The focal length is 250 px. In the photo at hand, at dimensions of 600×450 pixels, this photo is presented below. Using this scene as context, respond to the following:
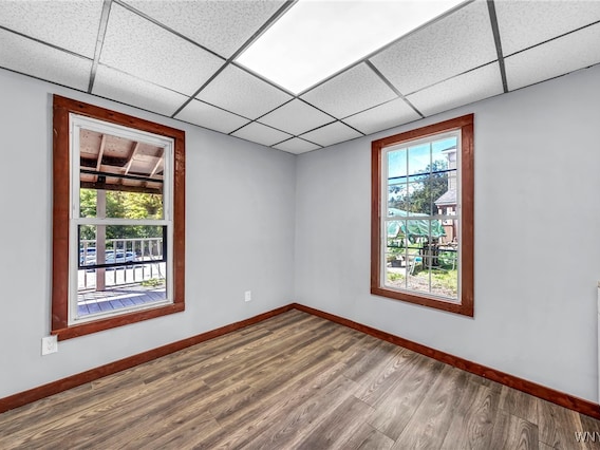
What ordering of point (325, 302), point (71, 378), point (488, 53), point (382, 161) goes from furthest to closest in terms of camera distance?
point (325, 302) → point (382, 161) → point (71, 378) → point (488, 53)

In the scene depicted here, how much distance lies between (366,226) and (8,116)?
3.30 m

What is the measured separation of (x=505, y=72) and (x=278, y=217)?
282 centimetres

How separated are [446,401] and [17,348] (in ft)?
10.5

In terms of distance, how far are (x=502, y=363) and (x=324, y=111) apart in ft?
8.91

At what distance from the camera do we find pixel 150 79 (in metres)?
1.94

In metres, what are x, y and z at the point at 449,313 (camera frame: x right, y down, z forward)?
(1.43, 0.84, 2.41)

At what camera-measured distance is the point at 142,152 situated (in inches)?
108

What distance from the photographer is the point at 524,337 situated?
2015mm

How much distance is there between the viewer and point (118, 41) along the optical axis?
1528 millimetres

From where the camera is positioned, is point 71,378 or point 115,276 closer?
point 71,378

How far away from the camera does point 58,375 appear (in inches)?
78.2

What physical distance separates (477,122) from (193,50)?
7.86 ft

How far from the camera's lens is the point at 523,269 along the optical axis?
80.3 inches

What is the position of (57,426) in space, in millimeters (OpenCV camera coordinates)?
(-1589, 1318, 1650)

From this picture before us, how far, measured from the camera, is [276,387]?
2.07 m

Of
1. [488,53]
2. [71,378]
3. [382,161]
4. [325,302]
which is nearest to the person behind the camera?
[488,53]

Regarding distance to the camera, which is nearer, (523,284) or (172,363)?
(523,284)

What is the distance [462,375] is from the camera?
7.27 ft

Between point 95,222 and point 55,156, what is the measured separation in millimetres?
575

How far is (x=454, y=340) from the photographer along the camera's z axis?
2.37 m

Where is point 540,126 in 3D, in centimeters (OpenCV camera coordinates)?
(189, -78, 199)

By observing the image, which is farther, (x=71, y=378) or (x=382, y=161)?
(x=382, y=161)
